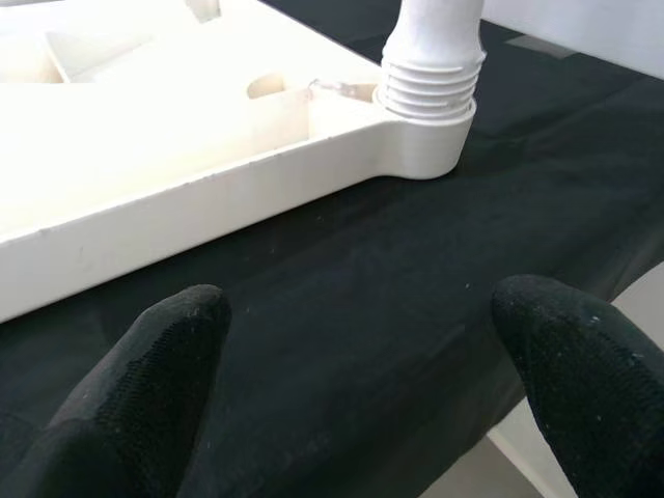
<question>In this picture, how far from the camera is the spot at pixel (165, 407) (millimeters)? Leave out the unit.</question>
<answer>67</answer>
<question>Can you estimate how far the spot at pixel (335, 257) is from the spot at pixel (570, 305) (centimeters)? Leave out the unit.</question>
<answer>15.9</answer>
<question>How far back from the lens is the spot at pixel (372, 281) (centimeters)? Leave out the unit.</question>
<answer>22.0</answer>
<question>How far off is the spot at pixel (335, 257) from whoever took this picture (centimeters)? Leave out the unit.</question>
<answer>23.0</answer>
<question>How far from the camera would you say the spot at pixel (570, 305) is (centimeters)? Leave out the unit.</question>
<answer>7.7</answer>
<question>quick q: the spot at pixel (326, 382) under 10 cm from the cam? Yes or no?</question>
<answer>No</answer>
